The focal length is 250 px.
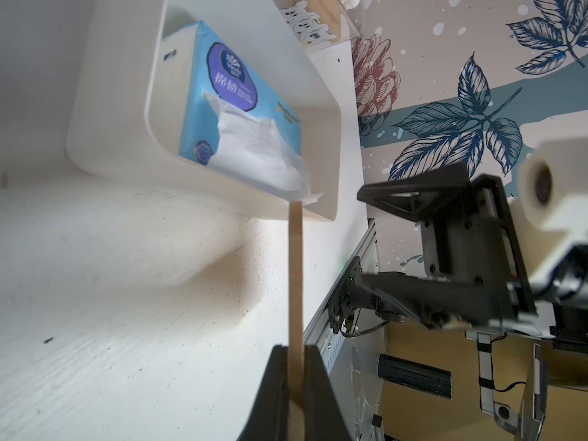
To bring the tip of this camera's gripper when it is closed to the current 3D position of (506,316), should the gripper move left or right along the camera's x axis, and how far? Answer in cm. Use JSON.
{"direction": "right", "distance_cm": 12.5}

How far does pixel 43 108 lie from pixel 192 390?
0.742 ft

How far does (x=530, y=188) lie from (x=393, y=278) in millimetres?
93

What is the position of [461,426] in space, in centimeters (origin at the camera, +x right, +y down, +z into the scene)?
(62.2, 71.3, 91.8)

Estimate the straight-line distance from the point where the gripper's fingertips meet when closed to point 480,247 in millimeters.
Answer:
150

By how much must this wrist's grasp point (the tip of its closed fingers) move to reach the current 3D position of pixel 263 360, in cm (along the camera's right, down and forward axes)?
(-4.0, 11.4, 21.6)

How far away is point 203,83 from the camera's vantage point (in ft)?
0.522

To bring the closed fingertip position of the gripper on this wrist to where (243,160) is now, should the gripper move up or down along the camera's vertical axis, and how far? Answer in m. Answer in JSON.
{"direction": "up", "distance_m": 0.089}

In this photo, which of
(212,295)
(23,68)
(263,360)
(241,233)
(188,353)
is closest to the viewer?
(23,68)

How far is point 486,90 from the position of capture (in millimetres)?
578

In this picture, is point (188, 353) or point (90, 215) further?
point (188, 353)

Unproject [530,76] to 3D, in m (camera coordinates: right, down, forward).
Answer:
(0.526, -0.300, 0.531)

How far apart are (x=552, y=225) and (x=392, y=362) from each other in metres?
0.833

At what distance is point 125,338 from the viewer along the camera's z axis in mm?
180

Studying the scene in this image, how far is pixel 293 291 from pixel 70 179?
0.162 metres

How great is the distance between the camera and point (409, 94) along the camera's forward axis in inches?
25.94

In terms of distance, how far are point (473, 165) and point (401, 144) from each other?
0.187 metres

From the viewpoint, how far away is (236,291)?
0.896ft

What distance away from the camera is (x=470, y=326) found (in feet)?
0.523

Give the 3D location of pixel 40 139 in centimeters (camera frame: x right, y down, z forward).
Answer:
(-14.3, -4.3, 14.2)

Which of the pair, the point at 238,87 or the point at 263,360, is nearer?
the point at 238,87

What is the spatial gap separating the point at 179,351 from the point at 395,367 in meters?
0.787

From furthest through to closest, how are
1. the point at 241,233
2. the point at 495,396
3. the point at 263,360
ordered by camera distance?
the point at 495,396 > the point at 263,360 > the point at 241,233

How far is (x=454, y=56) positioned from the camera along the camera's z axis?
0.586 meters

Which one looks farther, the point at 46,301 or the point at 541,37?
the point at 541,37

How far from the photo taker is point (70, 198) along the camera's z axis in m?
0.153

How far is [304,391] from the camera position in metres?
0.073
